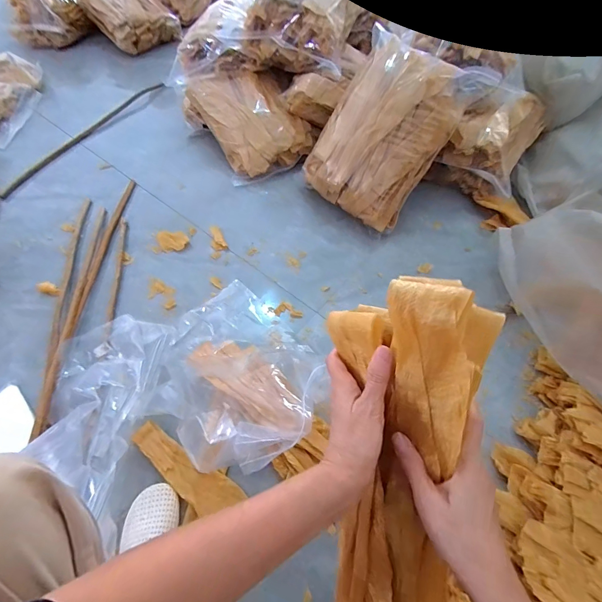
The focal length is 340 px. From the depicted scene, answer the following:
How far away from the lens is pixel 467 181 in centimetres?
106.3

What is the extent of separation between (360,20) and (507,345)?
1.157m

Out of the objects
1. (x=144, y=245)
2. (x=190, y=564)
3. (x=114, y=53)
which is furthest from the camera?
(x=114, y=53)

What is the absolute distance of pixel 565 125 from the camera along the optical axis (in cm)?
113.5

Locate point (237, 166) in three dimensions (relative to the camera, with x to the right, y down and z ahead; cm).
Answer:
(-20.5, -43.5, 110.8)

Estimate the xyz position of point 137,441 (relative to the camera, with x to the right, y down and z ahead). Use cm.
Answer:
(-32.5, 28.0, 68.4)

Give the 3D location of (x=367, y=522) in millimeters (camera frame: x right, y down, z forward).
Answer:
(67, 223, 348)

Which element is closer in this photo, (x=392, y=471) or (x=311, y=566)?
(x=392, y=471)

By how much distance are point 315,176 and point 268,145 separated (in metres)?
0.221

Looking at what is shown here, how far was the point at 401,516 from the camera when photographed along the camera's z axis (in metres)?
0.332

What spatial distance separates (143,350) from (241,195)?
571 millimetres

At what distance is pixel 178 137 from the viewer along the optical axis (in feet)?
4.153

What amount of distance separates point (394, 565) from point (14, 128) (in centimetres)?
168.7

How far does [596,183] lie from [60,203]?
1.528m

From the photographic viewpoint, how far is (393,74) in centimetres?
85.0

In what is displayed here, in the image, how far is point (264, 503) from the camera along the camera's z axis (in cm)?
27.1

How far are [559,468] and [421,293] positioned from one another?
61.4 centimetres

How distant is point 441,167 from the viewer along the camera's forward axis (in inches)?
41.83

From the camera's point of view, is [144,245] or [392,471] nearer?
[392,471]

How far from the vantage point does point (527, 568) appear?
1.741 ft

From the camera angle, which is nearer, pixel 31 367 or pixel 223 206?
pixel 31 367

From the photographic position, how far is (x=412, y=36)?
3.134 ft

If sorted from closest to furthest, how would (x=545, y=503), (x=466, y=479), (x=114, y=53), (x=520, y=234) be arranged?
(x=466, y=479), (x=545, y=503), (x=520, y=234), (x=114, y=53)
